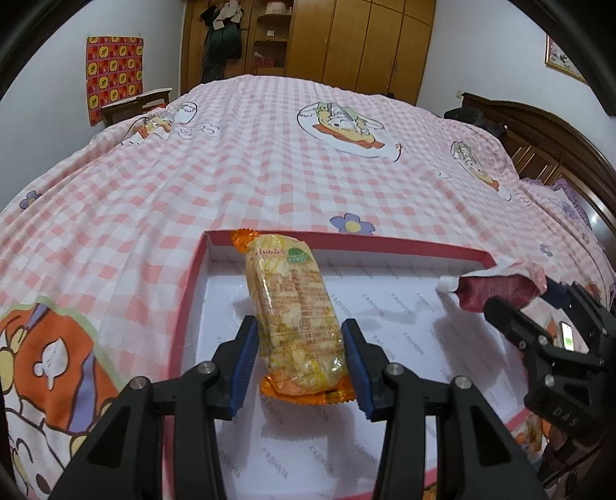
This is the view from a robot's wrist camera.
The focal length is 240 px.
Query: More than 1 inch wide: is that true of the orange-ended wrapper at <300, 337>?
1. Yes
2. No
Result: 1
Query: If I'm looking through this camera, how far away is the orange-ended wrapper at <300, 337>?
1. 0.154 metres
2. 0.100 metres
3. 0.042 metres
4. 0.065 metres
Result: 2
